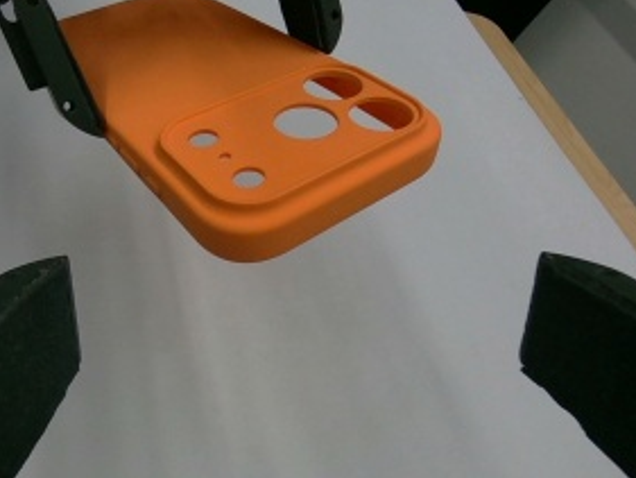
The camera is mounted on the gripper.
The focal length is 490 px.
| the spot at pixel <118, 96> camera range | 5.6 in |
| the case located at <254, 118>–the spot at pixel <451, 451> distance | 8.0 in |
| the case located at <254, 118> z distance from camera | 5.2 in |
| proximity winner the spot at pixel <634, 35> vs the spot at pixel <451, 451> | The spot at pixel <451, 451> |
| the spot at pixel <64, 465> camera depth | 6.9 in |
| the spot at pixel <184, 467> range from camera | 7.6 in |
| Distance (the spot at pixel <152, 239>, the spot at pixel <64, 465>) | 4.5 in |
